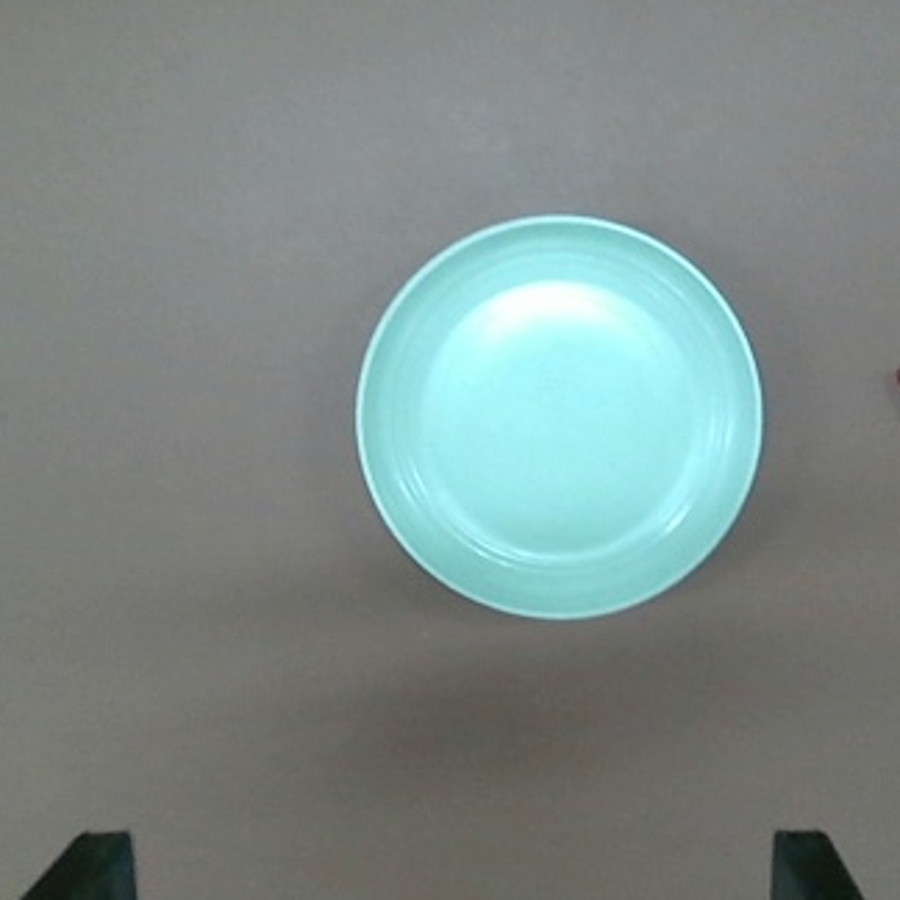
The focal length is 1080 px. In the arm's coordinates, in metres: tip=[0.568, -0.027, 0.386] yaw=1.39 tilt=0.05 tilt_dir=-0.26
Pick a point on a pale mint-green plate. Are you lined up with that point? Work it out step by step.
Pale mint-green plate: at (556, 395)
Spot straight below the gripper: (508, 465)
Error right in the picture ≈ 0.025 m
Error up in the picture ≈ 0.035 m
Picture right, in the arm's axes = (cos(yaw), sin(yaw)) = (cos(1.39), sin(1.39)) = (0.180, 0.984)
Picture up, in the arm's axes = (-sin(yaw), cos(yaw)) = (-0.984, 0.180)
Move = error right × picture right + error up × picture up = 0.025 × (0.180, 0.984) + 0.035 × (-0.984, 0.180) = (-0.030, 0.031) m
Goal = tip + move = (0.568, -0.027) + (-0.030, 0.031) = (0.538, 0.004) m
Distance to move = √((-0.030)² + 0.031²) = 0.043 m
Lined up (within 0.02 m)? 0.043 ≥ 0.02, so no
